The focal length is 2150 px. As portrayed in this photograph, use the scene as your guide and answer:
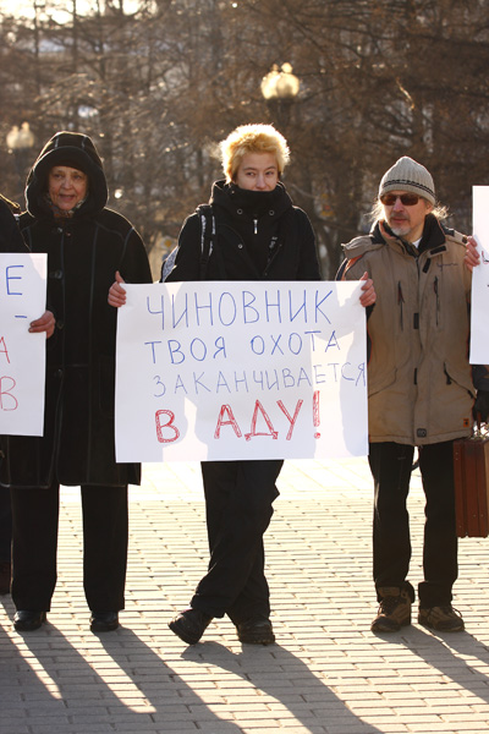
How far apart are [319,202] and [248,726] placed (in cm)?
3165

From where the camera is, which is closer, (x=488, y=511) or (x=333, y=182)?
(x=488, y=511)

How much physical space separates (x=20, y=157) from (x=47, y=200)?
3016cm

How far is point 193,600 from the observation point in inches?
338

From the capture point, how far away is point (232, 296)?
8.51 metres

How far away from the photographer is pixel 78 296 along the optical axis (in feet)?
28.9

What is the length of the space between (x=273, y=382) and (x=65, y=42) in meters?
44.8

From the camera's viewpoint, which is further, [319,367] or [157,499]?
[157,499]

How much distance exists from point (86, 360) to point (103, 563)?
883 mm

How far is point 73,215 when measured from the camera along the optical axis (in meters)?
8.88

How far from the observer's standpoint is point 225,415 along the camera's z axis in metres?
8.52

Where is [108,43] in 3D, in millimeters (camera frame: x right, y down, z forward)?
(-3133, -7431, 49402)

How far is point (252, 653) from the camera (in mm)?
8386

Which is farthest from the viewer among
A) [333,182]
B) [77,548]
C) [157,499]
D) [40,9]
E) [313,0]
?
[40,9]

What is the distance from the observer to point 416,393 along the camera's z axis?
29.0 ft

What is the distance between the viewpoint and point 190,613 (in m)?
8.54

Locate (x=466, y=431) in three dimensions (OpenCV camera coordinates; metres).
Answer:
(0.91, 0.26, 8.84)

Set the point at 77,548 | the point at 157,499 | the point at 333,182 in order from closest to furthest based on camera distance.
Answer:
1. the point at 77,548
2. the point at 157,499
3. the point at 333,182

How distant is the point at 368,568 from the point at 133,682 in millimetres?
3226

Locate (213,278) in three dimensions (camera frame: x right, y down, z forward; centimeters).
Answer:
(-13, -36, 866)

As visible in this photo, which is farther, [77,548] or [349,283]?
[77,548]

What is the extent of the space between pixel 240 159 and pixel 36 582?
1972 mm

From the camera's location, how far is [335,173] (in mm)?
32592
